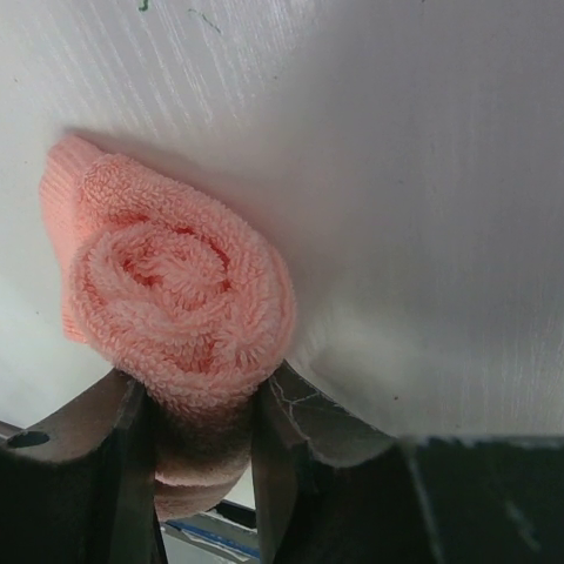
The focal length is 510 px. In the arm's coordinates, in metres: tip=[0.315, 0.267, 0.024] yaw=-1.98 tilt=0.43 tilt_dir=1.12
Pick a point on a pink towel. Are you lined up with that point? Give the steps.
Pink towel: at (180, 306)
Spot straight below the gripper: (233, 289)
Gap right in the image ≈ -0.002 m
Gap up in the image ≈ 0.029 m (measured in the arm's xy plane; from this camera angle, the point appears below the landing spot)
Image right, in the arm's axes = (cos(yaw), sin(yaw)) = (cos(-1.98), sin(-1.98)) = (-0.398, -0.917)
Image up, in the arm's axes = (-sin(yaw), cos(yaw)) = (0.917, -0.398)
Move = gap right · image right + gap up · image up = -0.002 · (-0.398, -0.917) + 0.029 · (0.917, -0.398) = (0.027, -0.010) m
New position = tip + move = (0.315, 0.267) + (0.027, -0.010) = (0.342, 0.257) m
Distance to move = √(0.027² + (-0.010)²) = 0.029 m
Lined up (within 0.02 m)? 0.029 ≥ 0.02, so no
